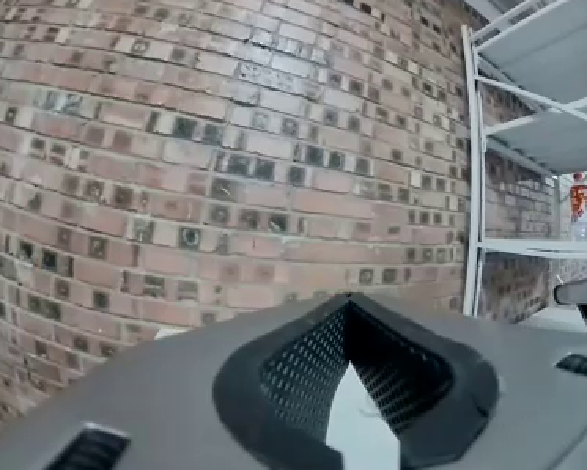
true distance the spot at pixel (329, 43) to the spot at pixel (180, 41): 43.2 cm
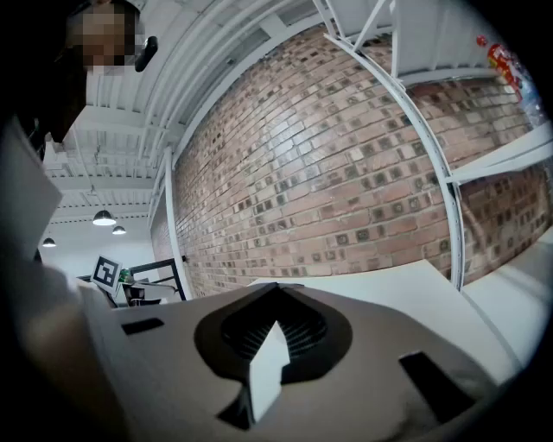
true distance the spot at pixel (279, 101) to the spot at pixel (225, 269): 121.3 cm
